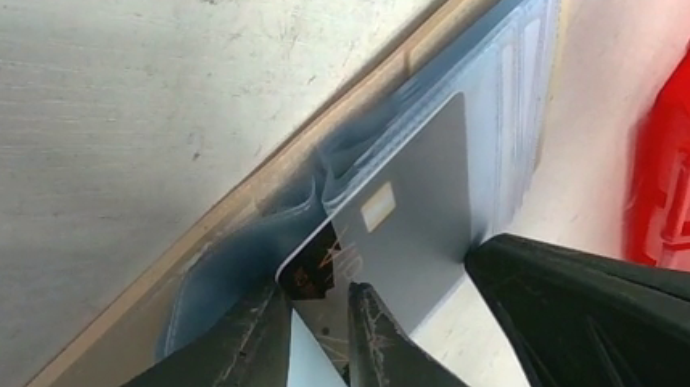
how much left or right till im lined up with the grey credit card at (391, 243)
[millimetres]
Seen from the wrist camera, the grey credit card at (391, 243) is offset from the fingertips by 17 mm right.
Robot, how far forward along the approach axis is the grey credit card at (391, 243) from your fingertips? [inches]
Ignoring sideways offset, the grey credit card at (391, 243) is ahead of the fingertips along the gripper's pointing direction by 0.7 in.
